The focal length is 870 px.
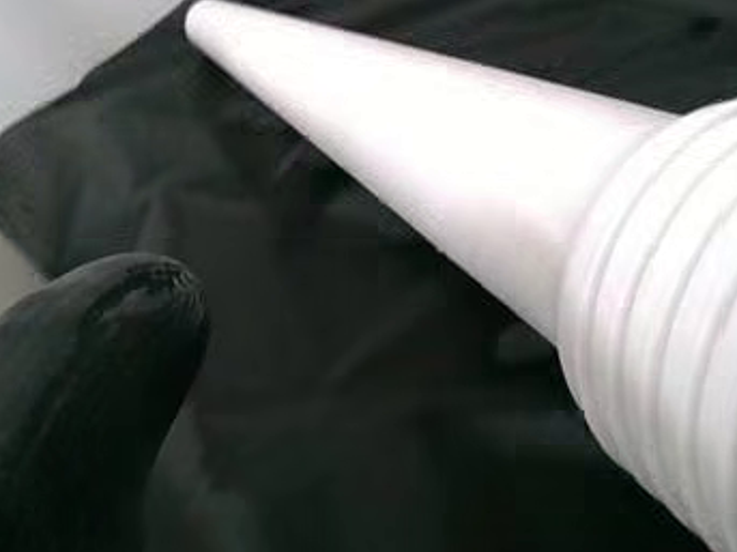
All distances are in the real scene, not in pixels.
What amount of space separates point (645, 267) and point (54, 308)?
5.4 centimetres

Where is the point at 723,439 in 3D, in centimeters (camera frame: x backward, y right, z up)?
(-7.1, 2.9, -1.3)

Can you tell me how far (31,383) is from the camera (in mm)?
69

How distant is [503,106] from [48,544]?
9.2 centimetres

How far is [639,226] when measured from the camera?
0.268 ft

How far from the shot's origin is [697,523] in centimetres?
7.9

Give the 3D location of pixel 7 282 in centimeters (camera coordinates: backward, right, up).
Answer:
(-32.2, -13.3, -0.2)

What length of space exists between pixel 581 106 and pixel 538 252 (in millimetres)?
27

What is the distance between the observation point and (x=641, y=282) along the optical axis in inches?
3.14

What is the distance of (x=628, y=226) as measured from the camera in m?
0.08

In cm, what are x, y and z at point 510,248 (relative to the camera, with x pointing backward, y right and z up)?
(-11.9, 2.0, 0.4)

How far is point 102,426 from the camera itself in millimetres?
73

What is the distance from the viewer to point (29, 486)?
6.4 cm

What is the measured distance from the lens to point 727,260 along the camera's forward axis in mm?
72

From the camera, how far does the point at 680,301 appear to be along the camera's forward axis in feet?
0.25
